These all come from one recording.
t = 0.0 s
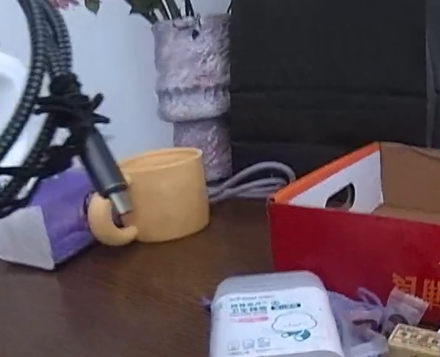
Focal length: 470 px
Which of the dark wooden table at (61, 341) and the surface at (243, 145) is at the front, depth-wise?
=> dark wooden table at (61, 341)
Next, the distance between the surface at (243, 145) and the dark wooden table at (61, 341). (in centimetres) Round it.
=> 37
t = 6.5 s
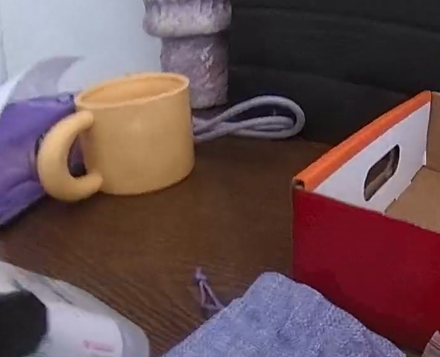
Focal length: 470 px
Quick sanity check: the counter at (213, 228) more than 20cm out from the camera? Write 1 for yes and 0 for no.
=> 1
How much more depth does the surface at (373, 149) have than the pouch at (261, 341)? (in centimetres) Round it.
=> 8
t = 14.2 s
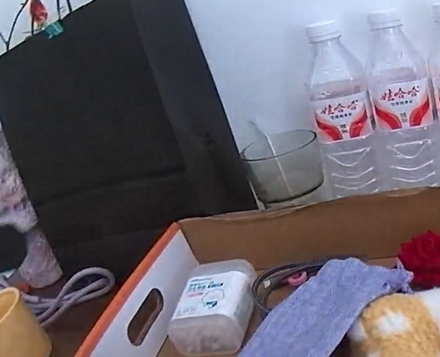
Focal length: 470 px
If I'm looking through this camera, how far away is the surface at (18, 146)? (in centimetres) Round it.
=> 56
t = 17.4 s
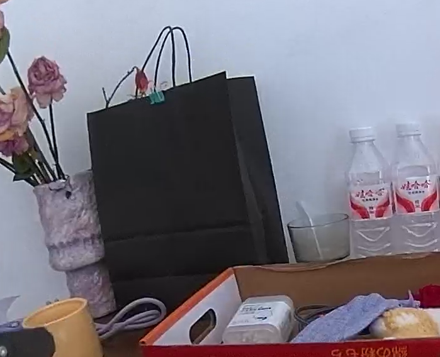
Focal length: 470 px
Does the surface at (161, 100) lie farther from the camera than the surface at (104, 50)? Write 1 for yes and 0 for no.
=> 0
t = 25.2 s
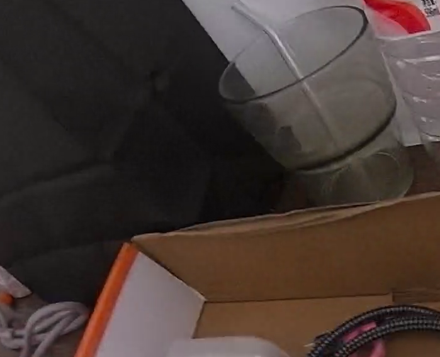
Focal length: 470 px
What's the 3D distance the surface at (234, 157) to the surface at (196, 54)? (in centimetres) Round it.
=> 7
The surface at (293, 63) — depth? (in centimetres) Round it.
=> 26
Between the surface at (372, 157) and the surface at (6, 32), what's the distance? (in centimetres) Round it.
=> 19
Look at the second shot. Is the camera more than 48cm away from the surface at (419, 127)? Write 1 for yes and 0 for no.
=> 0
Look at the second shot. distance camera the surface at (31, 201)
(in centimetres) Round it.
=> 37
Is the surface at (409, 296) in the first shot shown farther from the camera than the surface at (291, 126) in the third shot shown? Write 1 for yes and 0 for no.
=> 0
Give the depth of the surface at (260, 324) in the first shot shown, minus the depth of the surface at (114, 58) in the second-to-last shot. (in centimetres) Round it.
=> -59
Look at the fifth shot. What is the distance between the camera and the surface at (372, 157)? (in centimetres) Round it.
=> 24
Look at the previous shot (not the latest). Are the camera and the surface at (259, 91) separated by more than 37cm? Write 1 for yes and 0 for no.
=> 1
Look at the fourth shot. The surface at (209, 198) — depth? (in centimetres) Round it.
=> 63
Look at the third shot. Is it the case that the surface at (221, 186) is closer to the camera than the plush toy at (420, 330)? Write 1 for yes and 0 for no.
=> 0
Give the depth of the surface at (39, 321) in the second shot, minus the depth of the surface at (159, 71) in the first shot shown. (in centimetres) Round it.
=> -54
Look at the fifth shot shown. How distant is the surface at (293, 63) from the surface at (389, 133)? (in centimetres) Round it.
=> 7
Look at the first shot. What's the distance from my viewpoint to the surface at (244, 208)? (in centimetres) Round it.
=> 54
